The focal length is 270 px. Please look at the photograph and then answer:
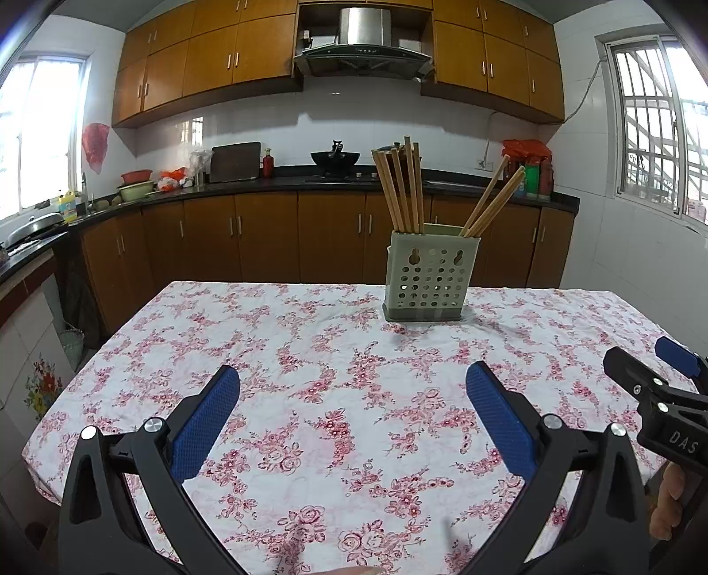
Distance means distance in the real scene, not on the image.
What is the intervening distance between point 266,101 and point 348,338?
2.08 m

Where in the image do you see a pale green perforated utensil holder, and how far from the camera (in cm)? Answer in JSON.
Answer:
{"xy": [431, 278], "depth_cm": 39.7}

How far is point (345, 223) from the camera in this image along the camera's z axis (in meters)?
1.52

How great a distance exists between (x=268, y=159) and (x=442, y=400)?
1.99 m

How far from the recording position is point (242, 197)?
4.692 feet

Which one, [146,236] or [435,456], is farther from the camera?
[146,236]

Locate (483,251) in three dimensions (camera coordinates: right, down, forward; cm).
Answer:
(83.0, -23.3, 159.3)

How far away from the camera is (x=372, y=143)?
182.9 cm

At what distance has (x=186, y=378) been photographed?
0.28 m

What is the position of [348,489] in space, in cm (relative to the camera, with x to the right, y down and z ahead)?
(-0.4, 16.7, 18.1)

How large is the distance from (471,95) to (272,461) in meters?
2.18

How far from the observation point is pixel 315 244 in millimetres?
1563

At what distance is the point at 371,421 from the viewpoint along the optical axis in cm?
25.1

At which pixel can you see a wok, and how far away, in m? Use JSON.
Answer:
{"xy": [334, 156], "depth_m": 1.483}

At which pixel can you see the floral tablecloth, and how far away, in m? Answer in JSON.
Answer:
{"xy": [310, 354], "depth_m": 0.349}

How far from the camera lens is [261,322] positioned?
0.41m

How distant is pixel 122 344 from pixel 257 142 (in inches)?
76.49

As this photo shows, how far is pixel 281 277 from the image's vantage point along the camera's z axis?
1.64m

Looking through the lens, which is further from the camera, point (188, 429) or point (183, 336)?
point (183, 336)
